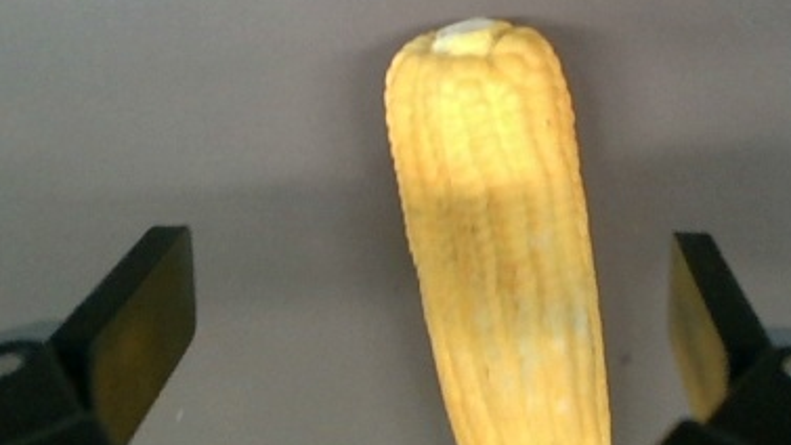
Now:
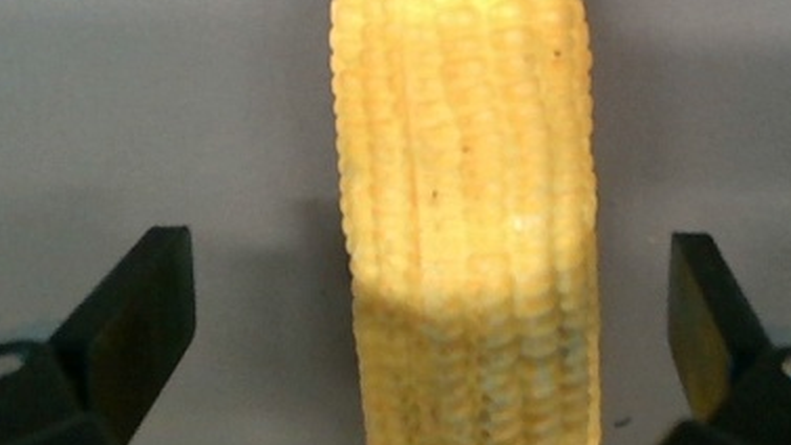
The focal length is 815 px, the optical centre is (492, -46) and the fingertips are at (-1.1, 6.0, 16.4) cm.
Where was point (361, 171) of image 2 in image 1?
[419, 212]
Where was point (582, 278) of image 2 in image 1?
[581, 270]
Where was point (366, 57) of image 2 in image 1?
[415, 137]
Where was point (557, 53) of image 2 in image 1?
[548, 122]
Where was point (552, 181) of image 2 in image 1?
[553, 209]
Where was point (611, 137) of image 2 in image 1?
[596, 163]
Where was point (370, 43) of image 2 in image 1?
[417, 127]
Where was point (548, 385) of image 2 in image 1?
[563, 343]
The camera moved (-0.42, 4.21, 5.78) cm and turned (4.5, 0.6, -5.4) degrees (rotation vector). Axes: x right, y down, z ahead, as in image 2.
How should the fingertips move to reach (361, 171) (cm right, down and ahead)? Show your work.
In image 1: (419, 212)
Lens distortion: small
Without the rotation = (419, 212) rotated by (-4.5, -0.6, 5.4) degrees = (380, 276)
Shift in y = 276 - 171 = 105 px
Pixels from centre = 276 - (-46) = 322 px
Depth = (focal length * move down - pixels from centre * move ahead) / shift = (815 * 4.21 - 322 * 5.78) / 105 = (3431.15 - 1861.16) / 105 = 1569.99 / 105 = 15.0 cm
Right of the camera = (x - centre x) * depth / focal length = (361 - 492) * 15.0 / 815 = -2.4 cm
Down from the camera = (y - centre y) * depth / focal length = (171 - (-46)) * 15.0 / 815 = 4.0 cm
From the fingertips = (right, down, depth) - fingertips = (-2.4, 4.0, 15.0) - (-1.1, 6.0, 16.4) = (-1.3, -2.0, -1.4) cm
Between the fingers? no
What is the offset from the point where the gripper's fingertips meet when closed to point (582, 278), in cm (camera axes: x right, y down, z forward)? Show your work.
In image 1: (581, 270)
Lens distortion: small
Without the rotation = (581, 270) rotated by (-4.5, -0.6, 5.4) degrees = (541, 353)
Shift in y = 353 - 278 = 75 px
Pixels from centre = 353 - (-46) = 399 px
Depth = (focal length * move down - pixels from centre * move ahead) / shift = (815 * 4.21 - 399 * 5.78) / 75 = (3431.15 - 2306.22) / 75 = 1124.93 / 75 = 15.0 cm
Right of the camera = (x - centre x) * depth / focal length = (582 - 492) * 15.0 / 815 = 1.7 cm
Down from the camera = (y - centre y) * depth / focal length = (278 - (-46)) * 15.0 / 815 = 6.0 cm
From the fingertips = (right, down, depth) - fingertips = (1.7, 6.0, 15.0) - (-1.1, 6.0, 16.4) = (2.8, 0.0, -1.4) cm
Between the fingers? maybe
